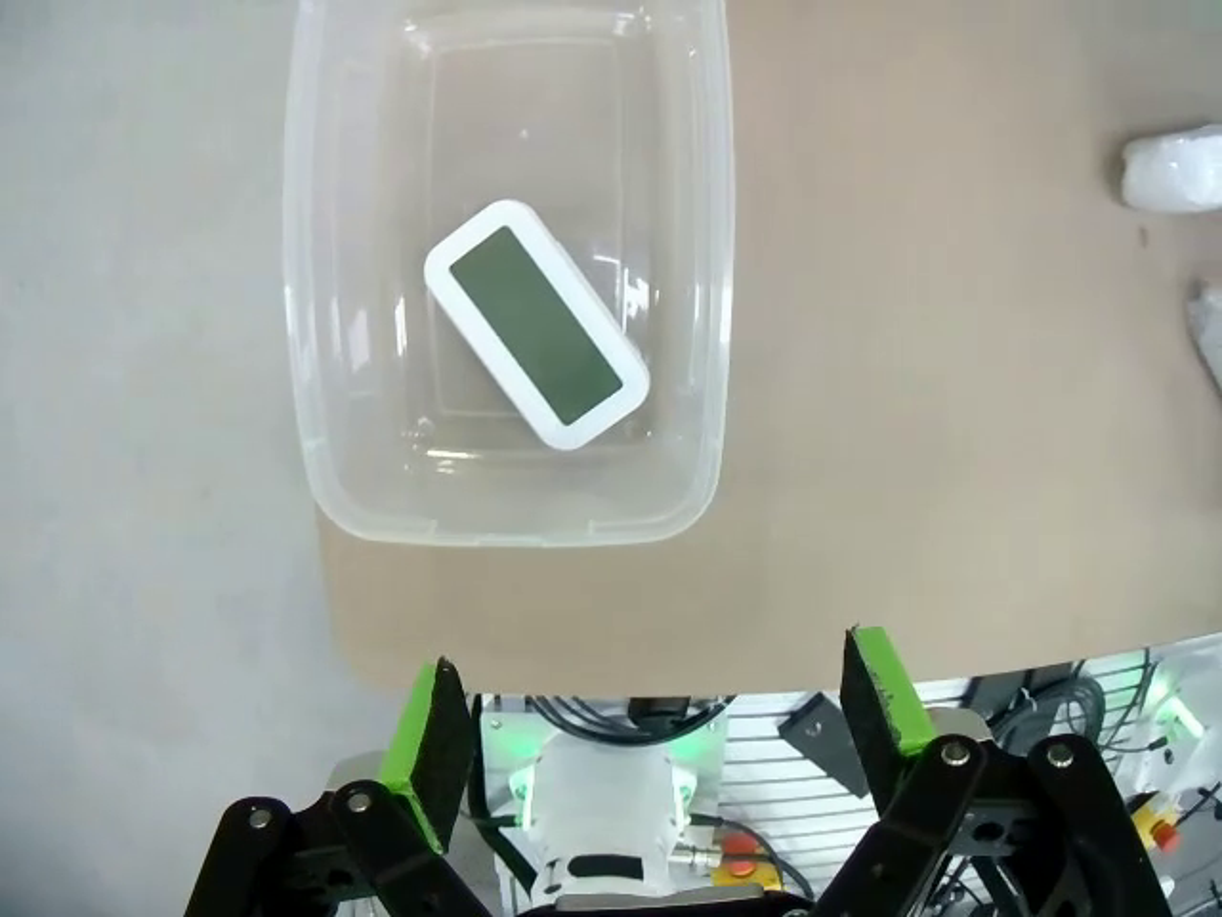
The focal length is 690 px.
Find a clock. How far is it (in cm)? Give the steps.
Location: (537, 325)
Opposite edges: (463, 225), (612, 426)
Apparent size = √((612 - 463)² + (426 - 225)²) = 250 px
True size ≈ 13.7 cm
Depth = focal length · true size / apparent size = 690 · 13.7 / 250 = 37.8 cm
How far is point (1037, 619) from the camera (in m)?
0.476
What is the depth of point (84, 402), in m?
1.278
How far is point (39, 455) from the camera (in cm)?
130.5
